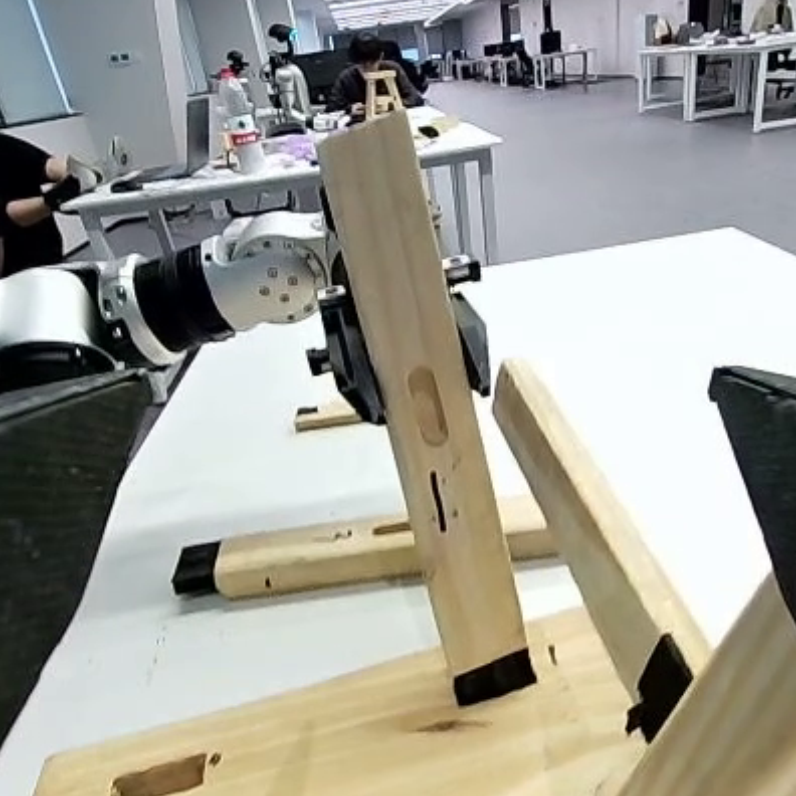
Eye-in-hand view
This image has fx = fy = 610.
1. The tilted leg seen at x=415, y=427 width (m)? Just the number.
0.035
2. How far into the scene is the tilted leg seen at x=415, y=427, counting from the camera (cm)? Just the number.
23.9
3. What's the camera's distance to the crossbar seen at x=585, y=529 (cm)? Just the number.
18.6
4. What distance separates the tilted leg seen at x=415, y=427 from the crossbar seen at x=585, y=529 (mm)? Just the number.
78
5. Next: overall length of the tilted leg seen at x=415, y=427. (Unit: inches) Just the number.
9.3
